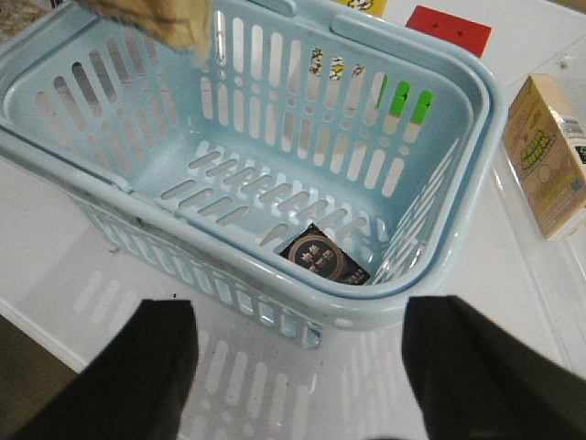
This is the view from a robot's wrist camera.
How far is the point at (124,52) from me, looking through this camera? About 38.1 centimetres from the camera.
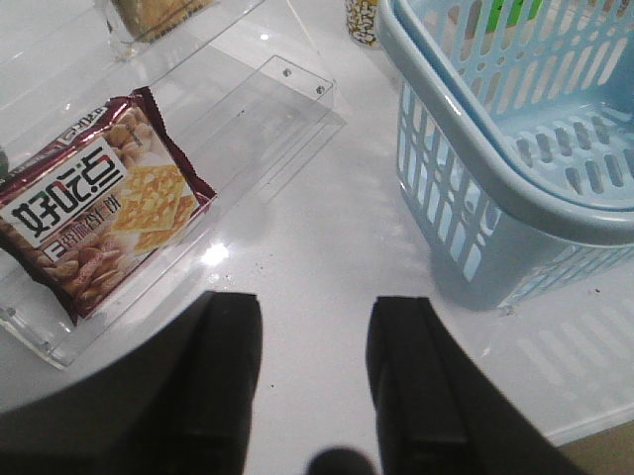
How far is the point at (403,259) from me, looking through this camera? About 41.8 centimetres from the camera.
